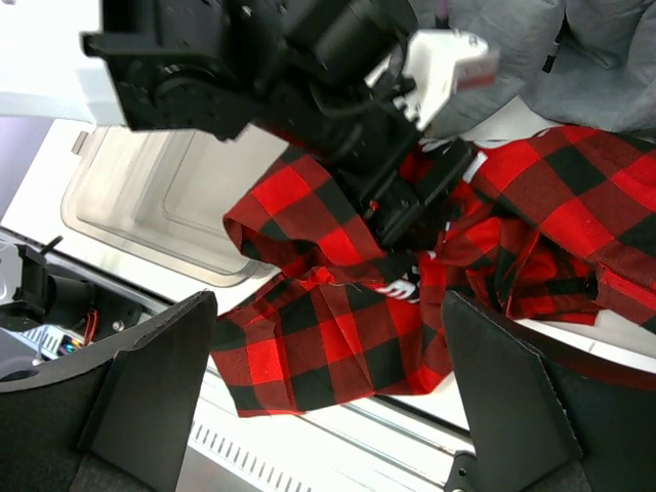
Next: point <273, 223> or point <313, 49>, which is closer to the camera? -> Point <313, 49>.
Which is farther out, point <412, 246> or point <119, 434>? -> Point <412, 246>.
Distance of point <162, 456> relative to point <119, 434>? Measure in cm. -> 2.5 centimetres.
If I'm looking through this camera, how far away is point <27, 233>? Measure in cm. -> 63.7 centimetres.
distance from camera to point <162, 456>? Measure in cm. -> 10.3 centimetres.
